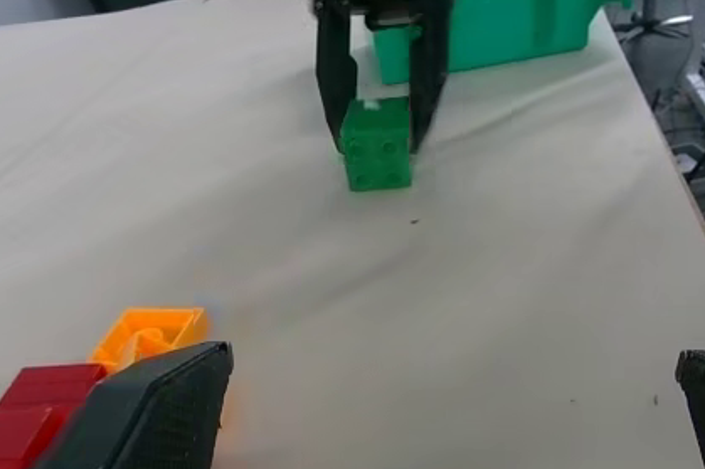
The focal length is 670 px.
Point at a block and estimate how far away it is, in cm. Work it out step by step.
Location: (374, 147)
Edges: (373, 102), (376, 190)
Span in the image = sqrt((376 - 373)^2 + (190 - 102)^2) = 88 px
Physical span ≈ 4.3 cm
Depth = focal length * physical span / span in the image = 670 * 4.3 / 88 = 32.7 cm
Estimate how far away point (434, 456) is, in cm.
20.1
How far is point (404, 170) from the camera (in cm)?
33.4
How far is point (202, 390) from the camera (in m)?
0.091
